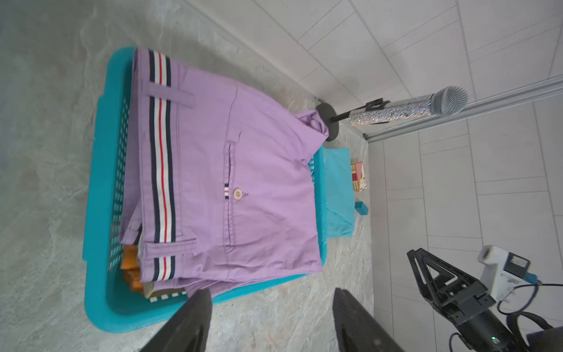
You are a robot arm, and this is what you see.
1. Which object has the greater depth, the turquoise basket or the lilac cloth?
the lilac cloth
2. What's the lilac cloth's width?
281 mm
